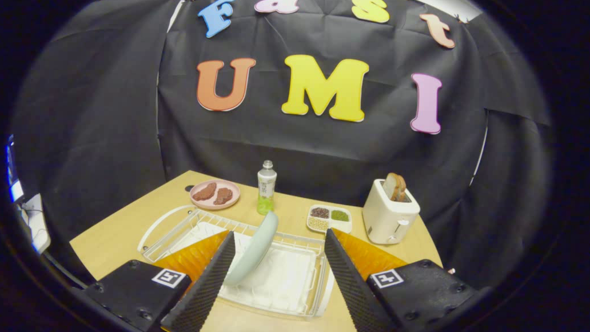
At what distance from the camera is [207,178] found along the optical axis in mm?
824

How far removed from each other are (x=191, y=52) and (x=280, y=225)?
1.018 metres

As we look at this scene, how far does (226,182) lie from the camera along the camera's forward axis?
762mm

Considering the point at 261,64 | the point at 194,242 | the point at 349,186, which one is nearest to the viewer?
the point at 194,242

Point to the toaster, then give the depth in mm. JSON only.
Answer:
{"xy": [389, 216], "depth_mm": 464}

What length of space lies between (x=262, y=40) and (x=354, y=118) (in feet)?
1.891

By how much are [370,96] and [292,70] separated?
35.0 centimetres

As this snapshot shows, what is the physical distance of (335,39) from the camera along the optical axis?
0.597 meters

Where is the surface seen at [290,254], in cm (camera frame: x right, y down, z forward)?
(-0.8, 27.3, 44.1)

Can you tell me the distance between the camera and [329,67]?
655 mm

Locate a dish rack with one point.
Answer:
[306,305]

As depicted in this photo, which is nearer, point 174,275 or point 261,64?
point 174,275

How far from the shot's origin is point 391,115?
0.681 meters

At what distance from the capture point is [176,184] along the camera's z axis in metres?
0.713

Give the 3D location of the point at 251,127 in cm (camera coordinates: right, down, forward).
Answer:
(-19.2, -20.0, 79.5)

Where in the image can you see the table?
(112, 236)

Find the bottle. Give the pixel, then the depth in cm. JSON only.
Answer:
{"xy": [267, 186], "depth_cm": 59.2}

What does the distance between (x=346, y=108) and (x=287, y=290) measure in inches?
29.33

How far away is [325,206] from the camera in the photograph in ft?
2.310

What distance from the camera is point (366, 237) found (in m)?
0.547

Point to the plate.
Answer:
[255, 248]

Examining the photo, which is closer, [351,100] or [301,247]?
[301,247]
